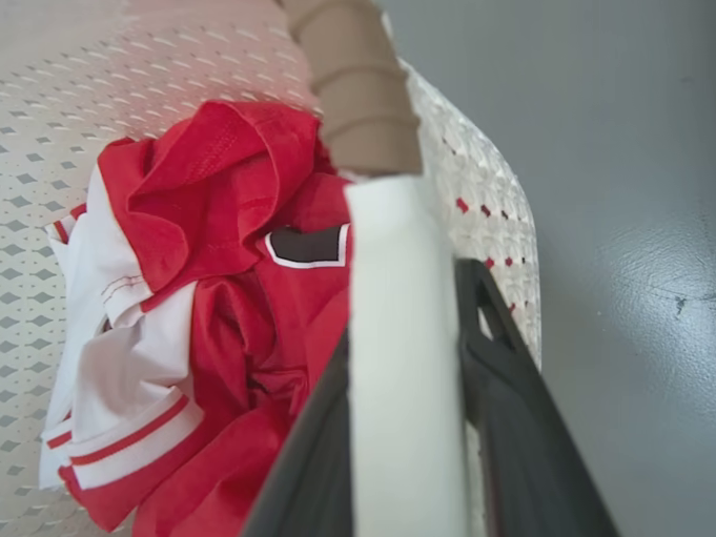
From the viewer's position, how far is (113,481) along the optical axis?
0.656 ft

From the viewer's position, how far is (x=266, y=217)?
203 mm

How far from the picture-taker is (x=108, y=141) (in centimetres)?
24.9

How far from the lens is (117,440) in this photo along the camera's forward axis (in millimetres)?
199

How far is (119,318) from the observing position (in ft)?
0.720

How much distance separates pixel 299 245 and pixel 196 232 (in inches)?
1.97

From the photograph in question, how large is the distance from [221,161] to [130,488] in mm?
128

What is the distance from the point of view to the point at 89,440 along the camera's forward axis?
0.656 ft

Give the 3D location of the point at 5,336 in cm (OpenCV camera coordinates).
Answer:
(-17.1, 3.3, 26.6)

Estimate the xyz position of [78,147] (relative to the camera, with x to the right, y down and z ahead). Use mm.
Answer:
(-131, -57, 250)

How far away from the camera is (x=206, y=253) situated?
21.7cm

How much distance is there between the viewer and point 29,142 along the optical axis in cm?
24.1

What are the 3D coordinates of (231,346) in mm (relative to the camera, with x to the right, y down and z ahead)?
(-49, 31, 211)

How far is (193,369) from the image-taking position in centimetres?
21.1
